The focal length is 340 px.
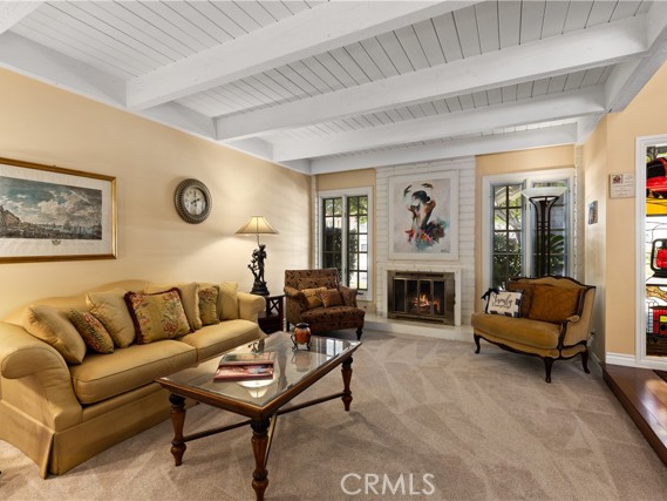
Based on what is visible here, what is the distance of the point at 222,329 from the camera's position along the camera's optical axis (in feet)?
10.4

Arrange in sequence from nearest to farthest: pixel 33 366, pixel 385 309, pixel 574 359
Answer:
pixel 33 366, pixel 574 359, pixel 385 309

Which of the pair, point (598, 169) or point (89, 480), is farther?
point (598, 169)

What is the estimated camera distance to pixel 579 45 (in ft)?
7.98

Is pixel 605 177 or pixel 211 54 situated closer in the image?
pixel 211 54

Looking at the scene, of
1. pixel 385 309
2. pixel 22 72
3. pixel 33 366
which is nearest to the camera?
pixel 33 366

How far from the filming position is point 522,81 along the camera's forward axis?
266 cm

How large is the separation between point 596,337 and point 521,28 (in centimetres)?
323

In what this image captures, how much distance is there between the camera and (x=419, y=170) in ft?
17.4

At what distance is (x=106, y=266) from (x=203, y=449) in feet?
6.30

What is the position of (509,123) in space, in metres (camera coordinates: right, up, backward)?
(1.85, 1.33, -3.64)

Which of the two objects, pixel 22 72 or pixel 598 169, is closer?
pixel 22 72

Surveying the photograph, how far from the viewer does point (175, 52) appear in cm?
257

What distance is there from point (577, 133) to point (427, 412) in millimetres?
3900

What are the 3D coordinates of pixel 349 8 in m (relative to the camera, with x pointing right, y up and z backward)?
(0.09, 1.42, -2.00)

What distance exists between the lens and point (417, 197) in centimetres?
532

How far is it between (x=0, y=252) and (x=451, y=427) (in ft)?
11.4

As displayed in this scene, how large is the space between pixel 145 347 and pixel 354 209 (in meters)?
4.14

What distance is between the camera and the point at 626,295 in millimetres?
3364

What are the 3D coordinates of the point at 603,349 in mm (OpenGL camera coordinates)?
(2694, -988, -3502)

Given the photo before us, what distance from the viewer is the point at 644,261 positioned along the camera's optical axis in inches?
130

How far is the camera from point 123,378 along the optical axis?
216cm

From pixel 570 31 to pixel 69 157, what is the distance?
3.96m
